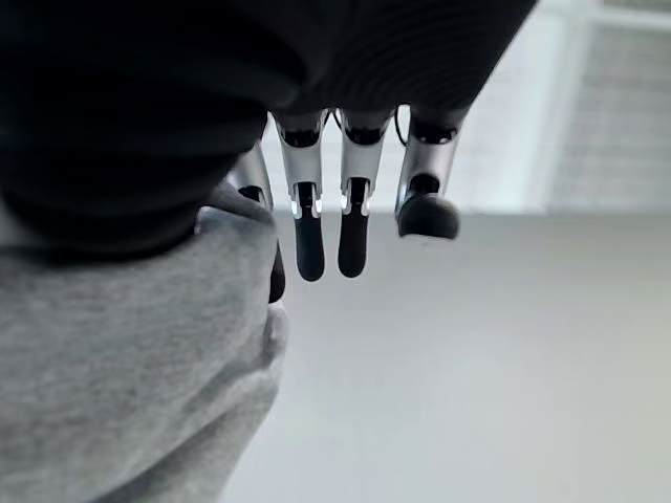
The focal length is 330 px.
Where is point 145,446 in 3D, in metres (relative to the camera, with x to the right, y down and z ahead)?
(-0.037, 0.038, 0.070)

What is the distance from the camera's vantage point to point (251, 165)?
142 mm

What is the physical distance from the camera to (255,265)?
0.280 ft

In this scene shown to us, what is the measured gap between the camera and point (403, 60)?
6.4 centimetres

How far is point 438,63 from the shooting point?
0.07m

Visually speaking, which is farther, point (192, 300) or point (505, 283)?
point (505, 283)

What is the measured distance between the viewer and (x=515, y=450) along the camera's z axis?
52.9cm

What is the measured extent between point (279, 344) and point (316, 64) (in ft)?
0.23

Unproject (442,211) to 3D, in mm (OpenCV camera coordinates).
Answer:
(38, -17, 101)

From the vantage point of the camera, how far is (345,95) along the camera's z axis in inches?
2.85

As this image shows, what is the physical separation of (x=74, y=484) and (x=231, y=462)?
3.5 centimetres

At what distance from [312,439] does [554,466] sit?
378 millimetres

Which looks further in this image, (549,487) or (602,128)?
(602,128)

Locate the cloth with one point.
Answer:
[126,356]

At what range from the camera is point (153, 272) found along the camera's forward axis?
0.07 metres

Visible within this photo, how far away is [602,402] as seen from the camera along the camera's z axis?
554 mm

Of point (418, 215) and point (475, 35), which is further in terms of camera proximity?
point (418, 215)

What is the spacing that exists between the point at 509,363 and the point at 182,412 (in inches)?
26.11
